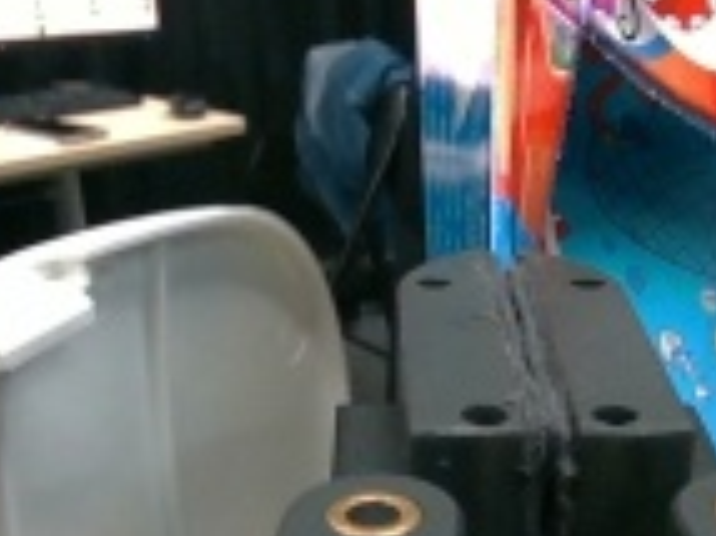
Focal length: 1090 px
[request] Tell me how far into the scene the surface at 433,328 sits, measured from the camera. Measure in centimetres. Number only.
[reply] 10.2
[request] What is the depth value of the surface at 317,398? Measure in centimetres. Number only.
[reply] 19.0
[request] How much more distant than the surface at 688,338 is the surface at 388,232? Measure in centimetres. Number only.
[reply] 178.9
[request] Which lies at the greater depth: the surface at 147,172 or the surface at 613,403?
[reply] surface at 147,172
[request] Need depth of the surface at 373,132 from the camera. Measure in centimetres. Number only.
[reply] 196.5
[request] Distance, the surface at 373,132 to the surface at 388,232? Measure in centimetres. Number only.
[reply] 18.1
